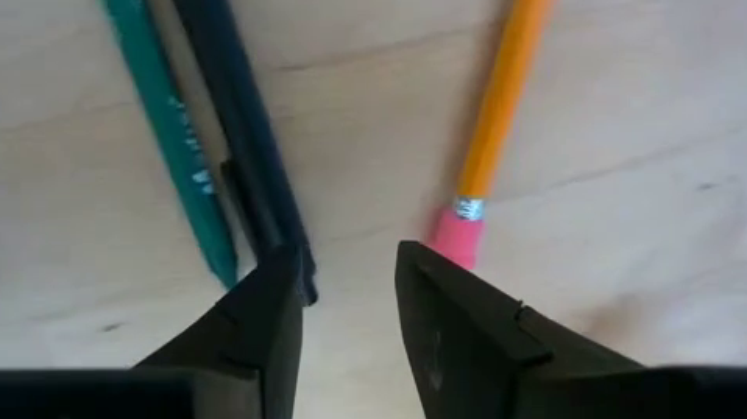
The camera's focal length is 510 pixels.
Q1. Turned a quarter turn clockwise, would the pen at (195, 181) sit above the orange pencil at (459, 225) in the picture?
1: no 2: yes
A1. 2: yes

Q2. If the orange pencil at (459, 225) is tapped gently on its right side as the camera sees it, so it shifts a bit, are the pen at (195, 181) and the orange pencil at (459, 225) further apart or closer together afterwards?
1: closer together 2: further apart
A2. 1: closer together

